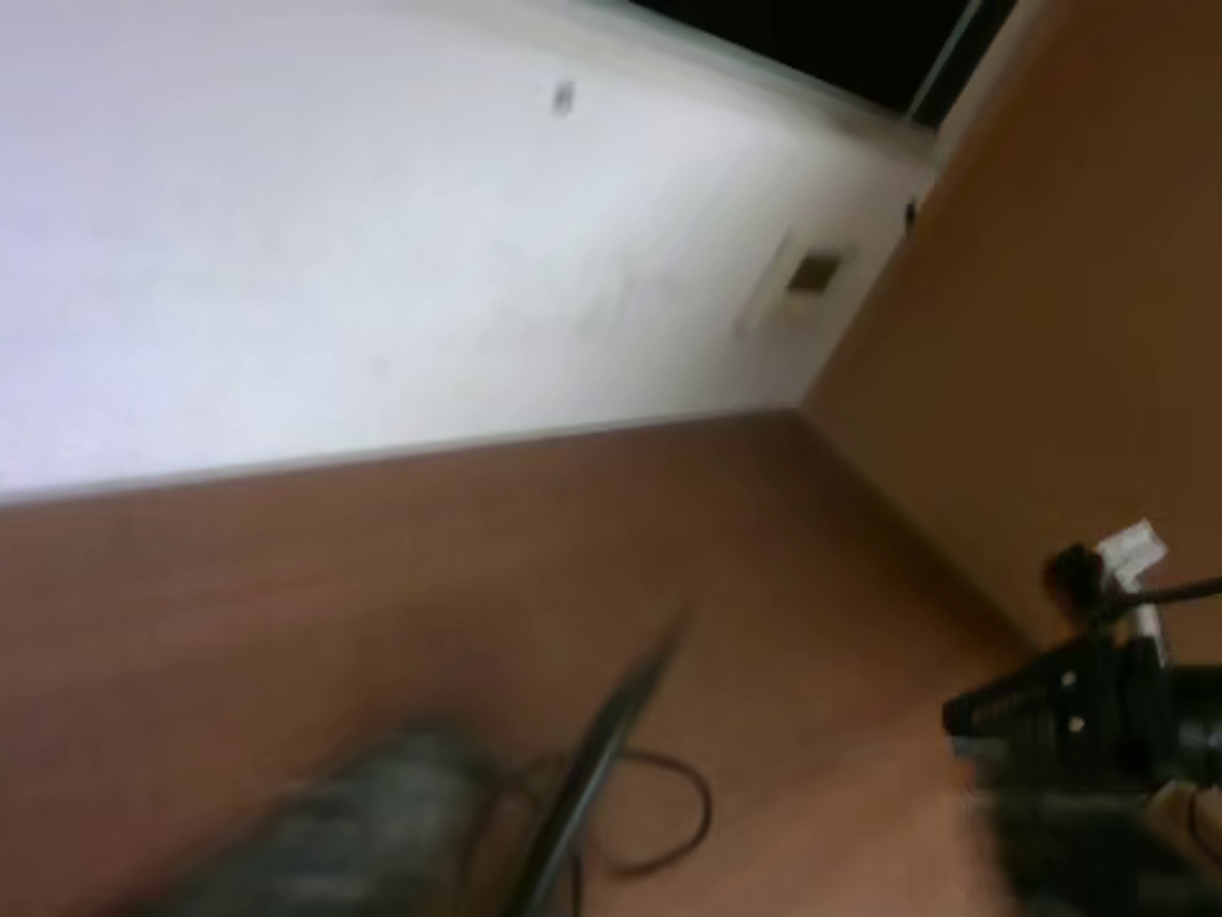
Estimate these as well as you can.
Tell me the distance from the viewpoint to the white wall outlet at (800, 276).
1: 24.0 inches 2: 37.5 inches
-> 2
